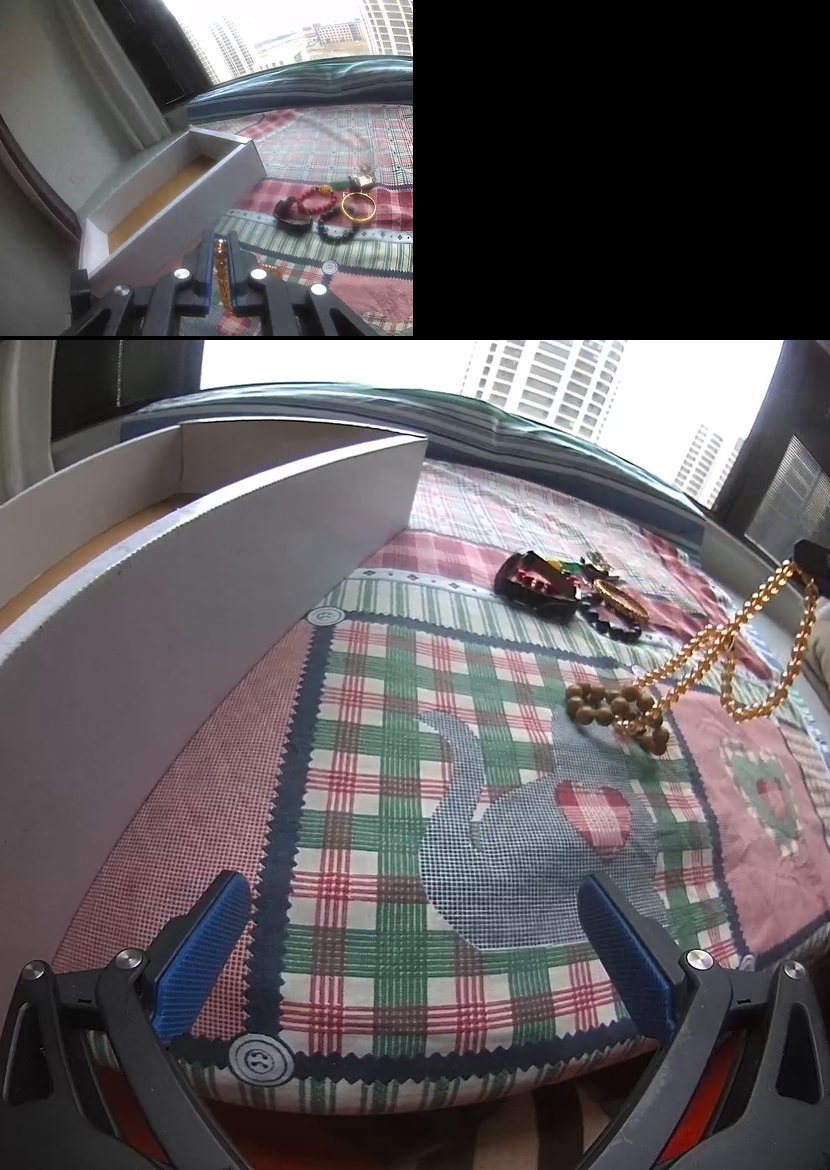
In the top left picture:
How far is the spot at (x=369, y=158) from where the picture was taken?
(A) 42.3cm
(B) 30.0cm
(B) 30.0cm
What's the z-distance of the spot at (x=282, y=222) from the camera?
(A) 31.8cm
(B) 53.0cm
(A) 31.8cm
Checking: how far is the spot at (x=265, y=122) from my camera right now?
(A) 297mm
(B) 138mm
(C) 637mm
(C) 637mm
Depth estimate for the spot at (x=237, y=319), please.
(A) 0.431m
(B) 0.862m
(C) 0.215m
(C) 0.215m
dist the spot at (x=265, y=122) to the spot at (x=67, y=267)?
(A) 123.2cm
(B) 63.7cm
(A) 123.2cm
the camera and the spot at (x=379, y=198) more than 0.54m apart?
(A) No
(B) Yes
(A) No
